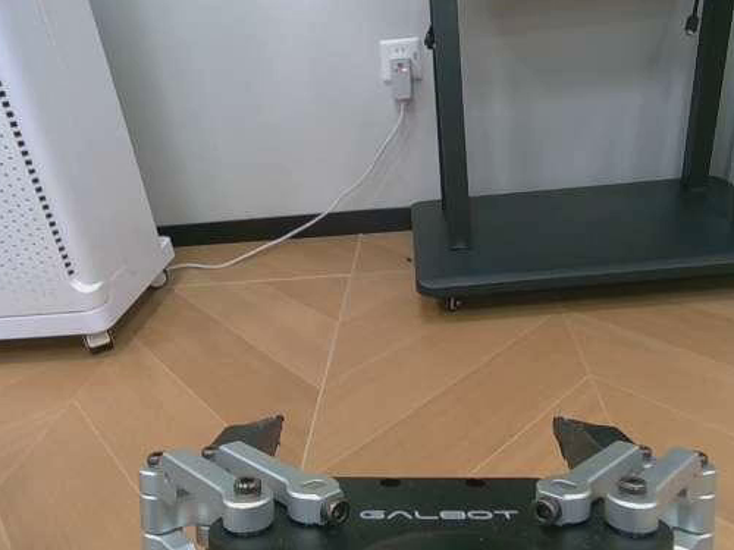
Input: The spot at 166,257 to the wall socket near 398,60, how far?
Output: 0.6 m
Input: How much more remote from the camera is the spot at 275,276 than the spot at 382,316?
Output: 0.2 m
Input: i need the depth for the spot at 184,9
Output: 1.2 m
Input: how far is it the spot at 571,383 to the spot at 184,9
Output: 1.1 m
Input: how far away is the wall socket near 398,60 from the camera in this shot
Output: 1.2 m
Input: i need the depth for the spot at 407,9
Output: 1.2 m
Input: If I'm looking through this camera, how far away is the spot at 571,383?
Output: 0.8 m
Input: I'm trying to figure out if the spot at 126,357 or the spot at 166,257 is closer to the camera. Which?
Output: the spot at 126,357
